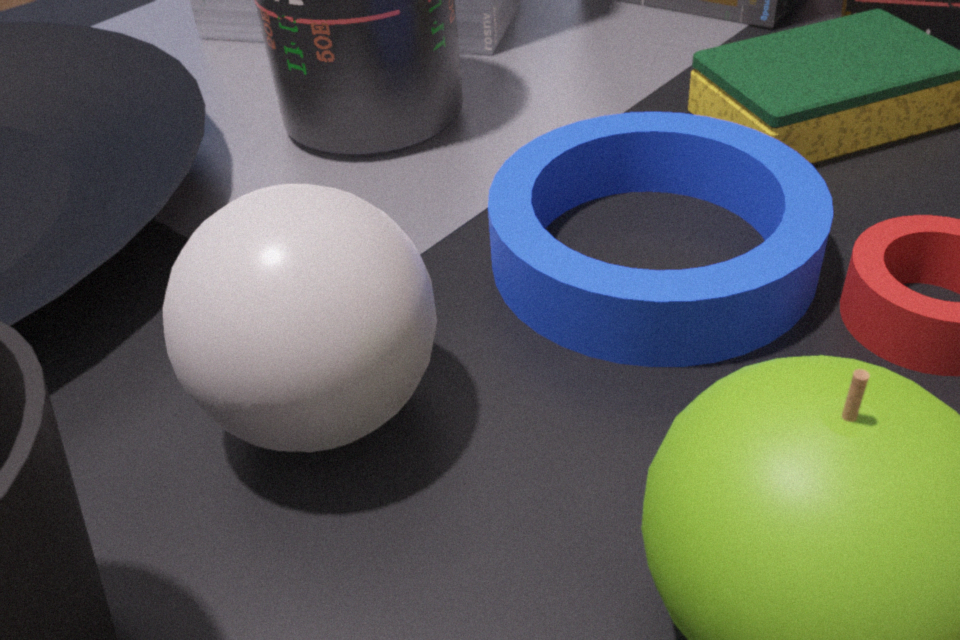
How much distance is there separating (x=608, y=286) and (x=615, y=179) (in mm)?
84

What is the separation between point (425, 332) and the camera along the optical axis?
0.716 ft

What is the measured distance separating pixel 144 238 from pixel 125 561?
138 millimetres

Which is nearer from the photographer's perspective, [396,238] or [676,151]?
[396,238]

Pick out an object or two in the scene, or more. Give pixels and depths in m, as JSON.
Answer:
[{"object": "sponge", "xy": [832, 84], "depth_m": 0.319}]

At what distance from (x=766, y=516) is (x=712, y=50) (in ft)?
0.790

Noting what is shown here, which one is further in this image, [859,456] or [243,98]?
[243,98]

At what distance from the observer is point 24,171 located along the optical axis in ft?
1.153

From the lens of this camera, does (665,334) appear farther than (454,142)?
No

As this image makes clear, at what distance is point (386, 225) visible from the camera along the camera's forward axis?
217 millimetres

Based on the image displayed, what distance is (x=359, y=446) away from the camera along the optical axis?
0.240 metres

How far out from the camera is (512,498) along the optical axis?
8.81 inches

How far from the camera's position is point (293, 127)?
1.153 feet

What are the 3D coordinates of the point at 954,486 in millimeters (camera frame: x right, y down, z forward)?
(78, 27, 149)

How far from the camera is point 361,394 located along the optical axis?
0.207 m

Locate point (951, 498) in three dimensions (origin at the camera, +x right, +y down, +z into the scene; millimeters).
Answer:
(76, 29, 147)

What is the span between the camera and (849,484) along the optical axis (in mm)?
147

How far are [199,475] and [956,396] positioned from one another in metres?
0.199
